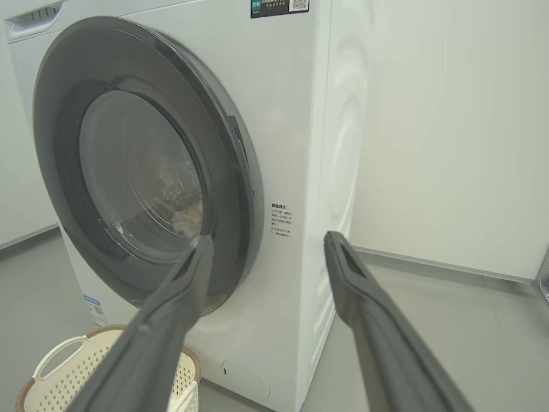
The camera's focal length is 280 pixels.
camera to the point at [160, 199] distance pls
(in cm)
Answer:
53.4 centimetres
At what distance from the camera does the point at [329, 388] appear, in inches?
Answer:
24.5 inches
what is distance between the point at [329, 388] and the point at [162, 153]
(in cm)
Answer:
60.0 centimetres
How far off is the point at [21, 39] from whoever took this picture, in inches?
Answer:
16.5 inches
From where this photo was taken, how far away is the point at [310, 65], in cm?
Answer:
29.3 centimetres
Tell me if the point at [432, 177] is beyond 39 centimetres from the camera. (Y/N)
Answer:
Y
